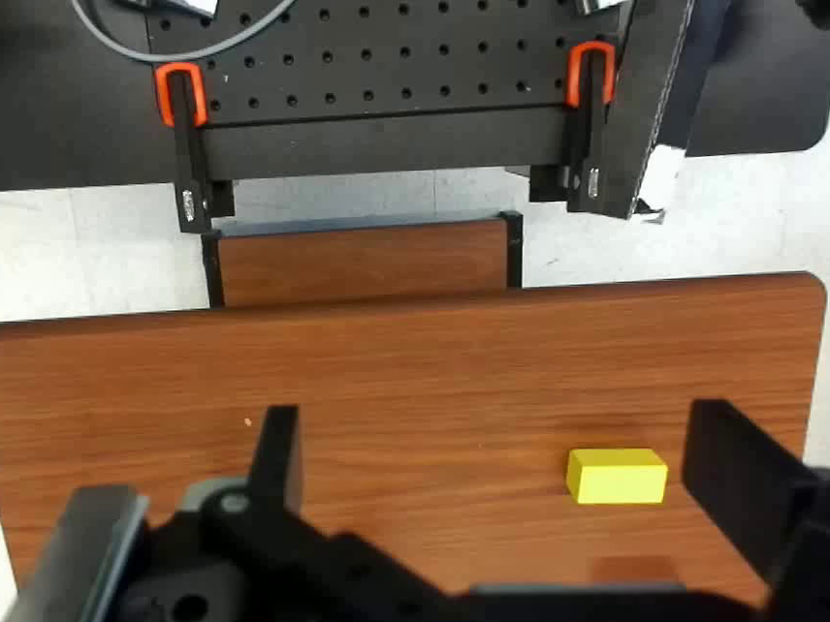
Give me a length estimate for the block near 615,476. Measure in cm. Reply in plain English.
Answer:
At full length, the block near 615,476 measures close to 6.8cm.
Measure the width of the block near 615,476 from the image. Measure in cm. Reply in plain English.
Answer:
Measured across, the block near 615,476 comes to 3.8cm.
How far from the camera would you say the block near 615,476 is? Measure in cm. Reply in plain English.
Answer:
The block near 615,476 appears at a camera distance of 49.9cm.
